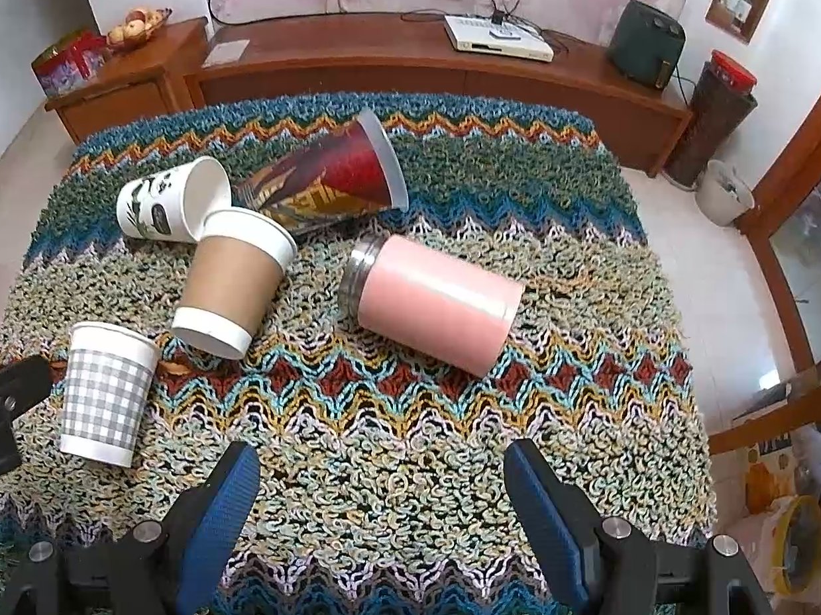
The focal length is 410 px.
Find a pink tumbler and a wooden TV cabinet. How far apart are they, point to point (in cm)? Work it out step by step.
Pink tumbler: at (434, 310), depth ≈ 23.5 cm
Wooden TV cabinet: at (411, 63), depth ≈ 100.4 cm
Gap in the image plane ≈ 79.2 cm
Depth gap = 100.4 − 23.5 = 76.9 cm
Straight-line distance = √(gap in the image plane² + depth gap²) = √(79.2² + 76.9²) = 110.4 cm
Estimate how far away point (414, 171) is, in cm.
35.6
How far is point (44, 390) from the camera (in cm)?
12.7
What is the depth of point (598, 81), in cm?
100.7
